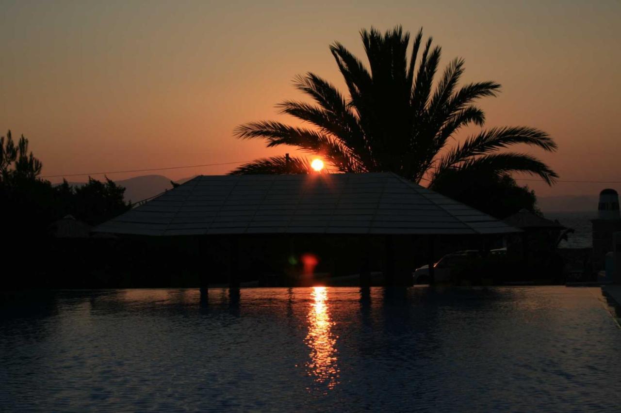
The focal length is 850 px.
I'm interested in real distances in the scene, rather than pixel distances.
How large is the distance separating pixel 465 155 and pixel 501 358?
1809 cm

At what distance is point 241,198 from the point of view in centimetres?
2792

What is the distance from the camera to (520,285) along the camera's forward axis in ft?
99.5

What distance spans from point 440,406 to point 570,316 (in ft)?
31.0

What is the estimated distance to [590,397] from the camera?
945 centimetres

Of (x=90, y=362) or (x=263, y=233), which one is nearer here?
(x=90, y=362)

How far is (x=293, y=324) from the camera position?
16938 mm

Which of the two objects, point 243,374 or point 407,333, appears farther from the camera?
point 407,333

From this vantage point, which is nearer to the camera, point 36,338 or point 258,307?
point 36,338

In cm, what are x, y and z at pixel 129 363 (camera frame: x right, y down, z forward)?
(-259, 224, 1210)

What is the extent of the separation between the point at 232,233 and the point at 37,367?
13.6 m

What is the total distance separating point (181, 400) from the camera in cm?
946

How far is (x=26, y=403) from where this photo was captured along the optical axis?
9359mm

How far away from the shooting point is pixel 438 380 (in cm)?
1060

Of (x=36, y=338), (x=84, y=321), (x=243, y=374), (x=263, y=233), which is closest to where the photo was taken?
(x=243, y=374)

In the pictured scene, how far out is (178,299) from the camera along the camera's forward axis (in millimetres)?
24109

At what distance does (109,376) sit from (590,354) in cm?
695

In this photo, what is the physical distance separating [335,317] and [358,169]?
1357cm

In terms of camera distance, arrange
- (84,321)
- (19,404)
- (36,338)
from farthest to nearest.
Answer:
(84,321) > (36,338) > (19,404)

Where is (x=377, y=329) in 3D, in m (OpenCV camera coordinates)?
(1.28, 2.34, 16.08)

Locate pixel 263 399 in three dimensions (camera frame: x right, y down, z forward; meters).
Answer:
(-0.53, 2.16, 9.45)

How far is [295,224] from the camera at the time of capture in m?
25.4

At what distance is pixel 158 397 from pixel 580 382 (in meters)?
5.10
